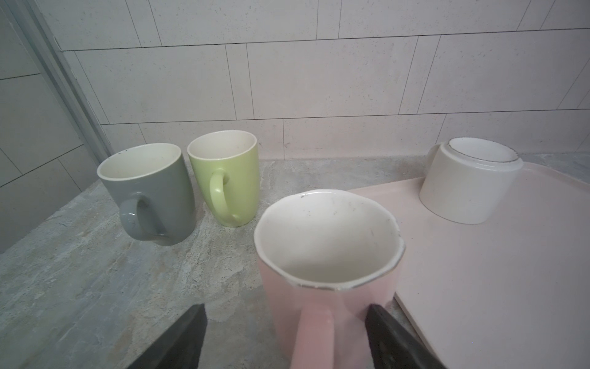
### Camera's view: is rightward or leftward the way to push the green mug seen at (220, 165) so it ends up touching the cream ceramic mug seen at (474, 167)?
Rightward.

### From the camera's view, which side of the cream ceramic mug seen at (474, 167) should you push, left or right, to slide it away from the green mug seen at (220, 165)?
Left.

